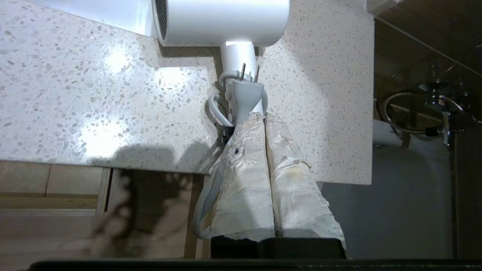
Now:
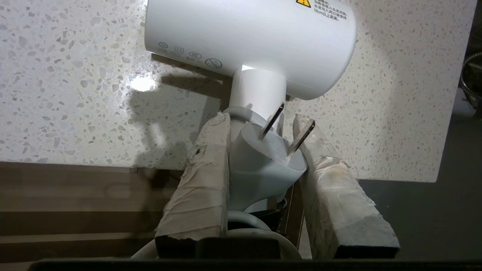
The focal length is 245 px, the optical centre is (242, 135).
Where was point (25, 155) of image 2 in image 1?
[39, 155]
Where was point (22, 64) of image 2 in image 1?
[46, 83]
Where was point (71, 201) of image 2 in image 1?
[19, 259]
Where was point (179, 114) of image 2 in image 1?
[166, 125]
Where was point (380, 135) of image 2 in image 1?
[323, 146]
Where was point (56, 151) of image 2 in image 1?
[64, 153]
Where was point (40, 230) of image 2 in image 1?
out of view
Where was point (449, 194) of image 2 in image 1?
[399, 218]
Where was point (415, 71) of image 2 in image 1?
[341, 98]
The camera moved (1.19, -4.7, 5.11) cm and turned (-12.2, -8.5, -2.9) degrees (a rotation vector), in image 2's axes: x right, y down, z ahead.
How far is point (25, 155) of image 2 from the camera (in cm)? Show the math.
In image 1: (39, 155)
Lens distortion: small
Without the rotation = (39, 155) rotated by (12.2, 8.5, 2.9) degrees = (93, 95)
Shift in x = 93 - 25 = 68 px
Pixels from centre = 93 - 242 = -149 px
Depth = (focal length * move right - pixels from centre * move ahead) / shift = (245 * 1.19 - (-149) * 5.11) / 68 = (291.55 - (-761.39)) / 68 = 1052.94 / 68 = 15.5 cm
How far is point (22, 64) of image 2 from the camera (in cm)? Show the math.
In image 1: (46, 83)
Lens distortion: small
Without the rotation = (46, 83) rotated by (12.2, 8.5, 2.9) degrees = (93, 24)
Shift in x = 93 - 22 = 71 px
Pixels from centre = 93 - 242 = -149 px
Depth = (focal length * move right - pixels from centre * move ahead) / shift = (245 * 1.19 - (-149) * 5.11) / 71 = (291.55 - (-761.39)) / 71 = 1052.94 / 71 = 14.8 cm
